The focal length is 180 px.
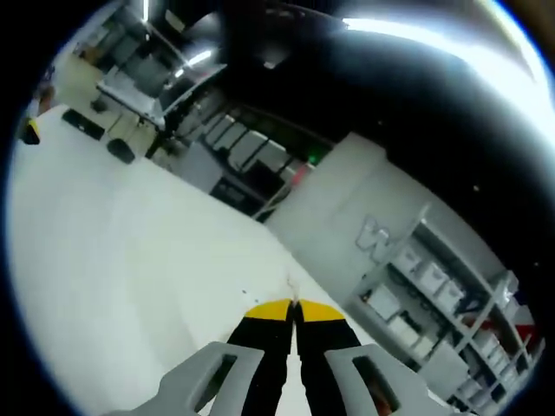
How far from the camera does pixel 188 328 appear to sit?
18.1cm

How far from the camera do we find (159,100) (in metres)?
0.459

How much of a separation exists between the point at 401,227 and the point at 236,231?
2533mm

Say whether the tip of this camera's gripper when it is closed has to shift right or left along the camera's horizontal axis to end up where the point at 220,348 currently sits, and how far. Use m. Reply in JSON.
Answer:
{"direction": "left", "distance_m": 0.037}

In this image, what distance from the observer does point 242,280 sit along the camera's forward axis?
40.4cm

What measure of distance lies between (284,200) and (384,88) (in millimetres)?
2296

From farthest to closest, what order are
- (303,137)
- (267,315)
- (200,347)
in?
(303,137) → (200,347) → (267,315)

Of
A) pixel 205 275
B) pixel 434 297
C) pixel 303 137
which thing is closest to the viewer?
pixel 205 275

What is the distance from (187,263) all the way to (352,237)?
2566mm

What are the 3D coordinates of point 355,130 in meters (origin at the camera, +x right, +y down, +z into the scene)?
(1.211, -1.527, 2.899)

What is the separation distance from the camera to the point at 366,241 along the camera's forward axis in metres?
2.512

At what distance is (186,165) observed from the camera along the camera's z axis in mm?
2132

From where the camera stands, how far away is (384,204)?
2.551 m

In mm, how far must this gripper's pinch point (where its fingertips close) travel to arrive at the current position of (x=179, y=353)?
169

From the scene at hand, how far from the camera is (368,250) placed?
8.061ft

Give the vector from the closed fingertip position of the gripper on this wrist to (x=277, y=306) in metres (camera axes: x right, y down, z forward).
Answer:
(-0.017, -0.005, -0.034)

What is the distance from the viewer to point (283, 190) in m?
2.886

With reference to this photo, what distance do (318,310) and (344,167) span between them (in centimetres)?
293.3

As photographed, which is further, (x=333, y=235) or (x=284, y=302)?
(x=333, y=235)

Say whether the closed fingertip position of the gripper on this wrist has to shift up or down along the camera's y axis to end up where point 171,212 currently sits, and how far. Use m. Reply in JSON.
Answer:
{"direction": "up", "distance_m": 0.062}

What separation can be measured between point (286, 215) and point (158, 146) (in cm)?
238.1

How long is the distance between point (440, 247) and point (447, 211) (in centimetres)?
92.5

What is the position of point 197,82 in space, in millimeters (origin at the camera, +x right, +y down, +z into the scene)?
(-262, -383, 379)

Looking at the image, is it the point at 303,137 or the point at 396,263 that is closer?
the point at 396,263

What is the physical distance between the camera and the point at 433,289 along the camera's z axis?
139.3cm

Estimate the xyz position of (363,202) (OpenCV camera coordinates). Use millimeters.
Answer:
(1157, -201, 2662)
